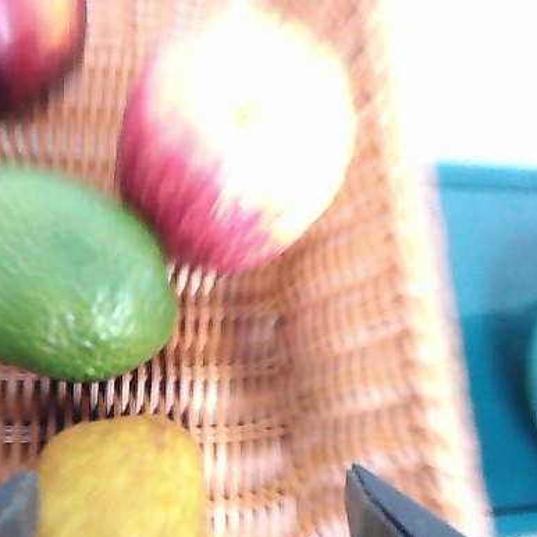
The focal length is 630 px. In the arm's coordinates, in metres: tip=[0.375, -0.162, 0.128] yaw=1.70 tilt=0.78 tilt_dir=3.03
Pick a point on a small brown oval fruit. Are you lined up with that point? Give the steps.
Small brown oval fruit: pixel (114, 536)
Spot straight below the gripper: (155, 517)
Gap right in the image: about -0.011 m
Gap up in the image: about -0.006 m
Image right, in the arm's axes = (cos(yaw), sin(yaw)) = (cos(1.70), sin(1.70)) = (-0.129, 0.992)
Image up, in the arm's axes = (-sin(yaw), cos(yaw)) = (-0.992, -0.129)
Move = gap right * image right + gap up * image up = -0.011 * (-0.129, 0.992) + (-0.006) * (-0.992, -0.129) = (0.007, -0.010) m
New position = tip + move = (0.375, -0.162) + (0.007, -0.010) = (0.382, -0.172) m
Distance to move = sqrt(0.007^2 + (-0.010)^2) = 0.012 m
Lined up (within 0.02 m)? 0.012 < 0.02, so yes
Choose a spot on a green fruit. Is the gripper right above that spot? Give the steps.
Green fruit: pixel (39, 271)
Spot straight below the gripper: (155, 517)
Gap right in the image: about -0.036 m
Gap up in the image: about 0.064 m
Image right, in the arm's axes = (cos(yaw), sin(yaw)) = (cos(1.70), sin(1.70)) = (-0.129, 0.992)
Image up, in the arm's axes = (-sin(yaw), cos(yaw)) = (-0.992, -0.129)
Move = gap right * image right + gap up * image up = -0.036 * (-0.129, 0.992) + 0.064 * (-0.992, -0.129) = (-0.059, -0.044) m
New position = tip + move = (0.375, -0.162) + (-0.059, -0.044) = (0.316, -0.206) m
Distance to move = sqrt((-0.059)^2 + (-0.044)^2) = 0.074 m
Lined up (within 0.02 m)? 0.074 >= 0.02, so no
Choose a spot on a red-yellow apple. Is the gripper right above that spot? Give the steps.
Red-yellow apple: pixel (241, 134)
Spot straight below the gripper: (155, 517)
Gap right in the image: about 0.016 m
Gap up in the image: about 0.100 m
Image right, in the arm's axes = (cos(yaw), sin(yaw)) = (cos(1.70), sin(1.70)) = (-0.129, 0.992)
Image up, in the arm's axes = (-sin(yaw), cos(yaw)) = (-0.992, -0.129)
Move = gap right * image right + gap up * image up = 0.016 * (-0.129, 0.992) + 0.100 * (-0.992, -0.129) = (-0.101, 0.003) m
New position = tip + move = (0.375, -0.162) + (-0.101, 0.003) = (0.274, -0.159) m
Distance to move = sqrt((-0.101)^2 + 0.003^2) = 0.101 m
Lined up (within 0.02 m)? 0.101 >= 0.02, so no
